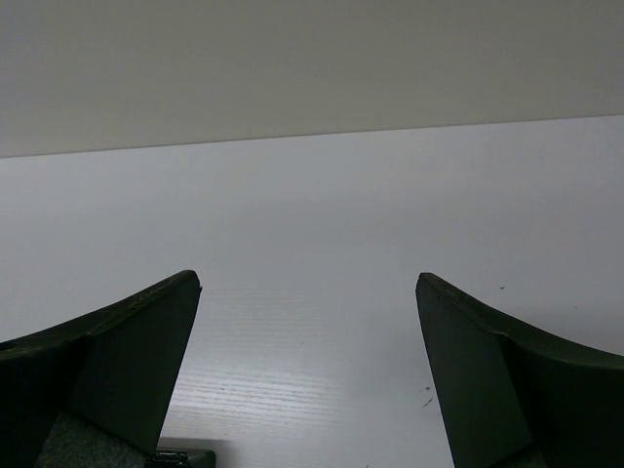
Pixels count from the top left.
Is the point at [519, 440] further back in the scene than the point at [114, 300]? No.
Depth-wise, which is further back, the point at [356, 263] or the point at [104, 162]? The point at [104, 162].
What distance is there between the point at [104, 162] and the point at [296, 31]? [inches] 12.9in.
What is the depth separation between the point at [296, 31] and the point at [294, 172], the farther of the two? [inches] 5.2in.
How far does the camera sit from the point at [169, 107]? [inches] 16.3in.
